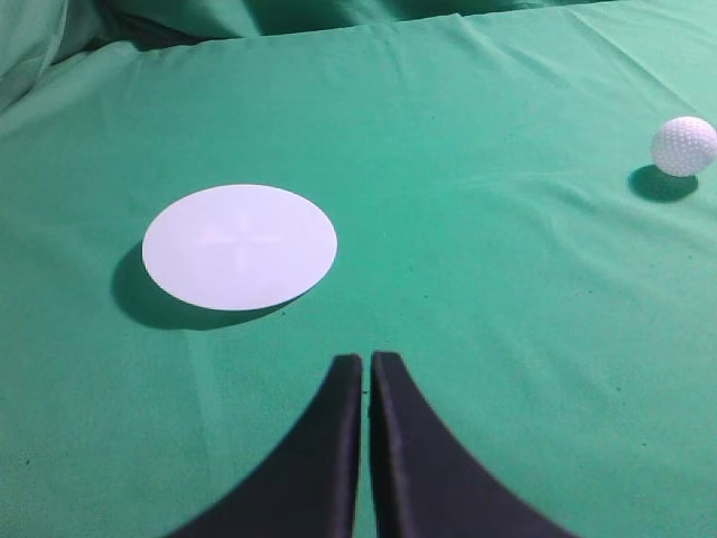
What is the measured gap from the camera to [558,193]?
1.245 feet

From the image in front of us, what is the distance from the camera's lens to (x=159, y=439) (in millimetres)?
254

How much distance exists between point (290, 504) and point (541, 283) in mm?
274

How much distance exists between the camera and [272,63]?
0.600 meters

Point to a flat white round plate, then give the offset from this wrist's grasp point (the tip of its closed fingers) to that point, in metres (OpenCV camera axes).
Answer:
(241, 248), offset (-0.076, -0.033, 0.225)

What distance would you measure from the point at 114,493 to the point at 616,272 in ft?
0.915

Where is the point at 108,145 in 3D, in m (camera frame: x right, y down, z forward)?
(-0.214, -0.090, 0.475)

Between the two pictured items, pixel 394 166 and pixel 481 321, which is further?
pixel 394 166

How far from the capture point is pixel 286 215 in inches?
14.55

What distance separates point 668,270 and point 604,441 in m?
0.125

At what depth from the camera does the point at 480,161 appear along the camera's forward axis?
41.8cm

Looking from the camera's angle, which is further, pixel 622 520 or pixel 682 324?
pixel 682 324

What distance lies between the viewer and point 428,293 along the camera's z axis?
315 mm

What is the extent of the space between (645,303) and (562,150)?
16.2cm

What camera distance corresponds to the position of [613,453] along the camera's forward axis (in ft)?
0.778

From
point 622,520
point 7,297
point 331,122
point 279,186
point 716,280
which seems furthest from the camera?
point 331,122

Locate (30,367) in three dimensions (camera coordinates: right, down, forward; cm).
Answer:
(-17.1, 6.1, 29.0)

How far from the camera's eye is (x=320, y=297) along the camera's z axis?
1.040 feet
